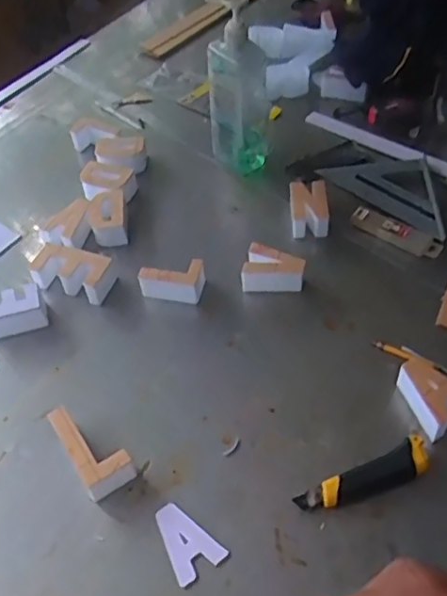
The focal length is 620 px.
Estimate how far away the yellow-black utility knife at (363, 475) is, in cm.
67.5
